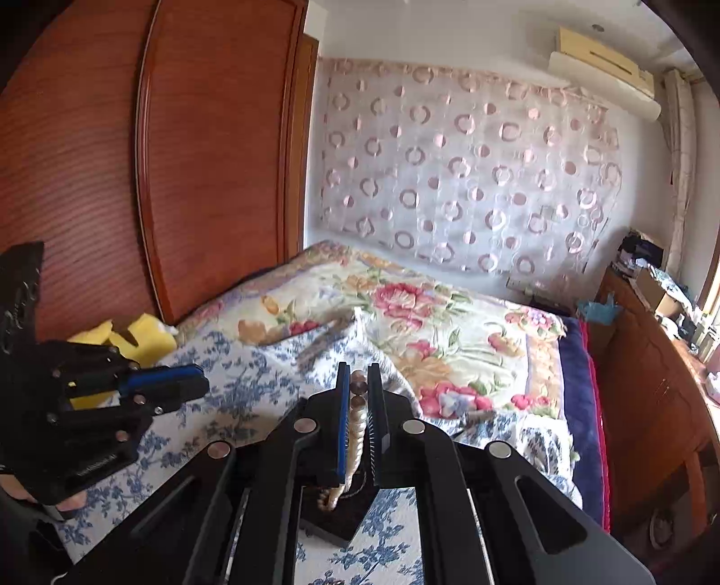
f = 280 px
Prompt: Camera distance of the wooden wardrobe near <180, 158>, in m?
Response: Maybe 0.679 meters.

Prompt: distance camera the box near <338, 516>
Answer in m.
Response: Maybe 0.195 meters.

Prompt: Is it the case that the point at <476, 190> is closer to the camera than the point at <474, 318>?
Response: no

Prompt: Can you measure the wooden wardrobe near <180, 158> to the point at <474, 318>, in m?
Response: I'd say 1.275 meters.

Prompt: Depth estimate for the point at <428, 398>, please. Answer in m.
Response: The point at <428, 398> sits about 0.710 meters away.

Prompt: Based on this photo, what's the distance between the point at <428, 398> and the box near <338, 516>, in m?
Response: About 0.560 meters, straight-line.

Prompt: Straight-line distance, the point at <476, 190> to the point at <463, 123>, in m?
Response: approx 0.485 meters

